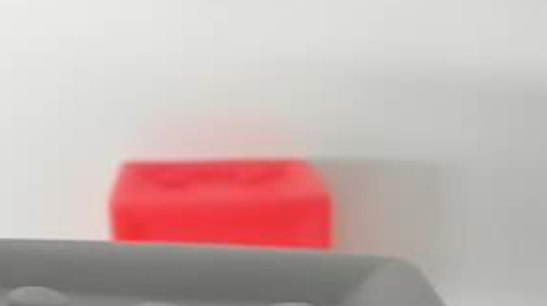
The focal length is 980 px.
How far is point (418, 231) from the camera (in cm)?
28.8
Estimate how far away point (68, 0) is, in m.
0.270
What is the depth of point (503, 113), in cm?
27.8
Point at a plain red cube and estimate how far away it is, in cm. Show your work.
Location: (237, 202)
Endpoints: (111, 204), (330, 204)
Size in pixels = 330 - 111 = 219 px
True size: about 5.2 cm
Depth = focal length * true size / size in pixels = 980 * 5.2 / 219 = 23.3 cm
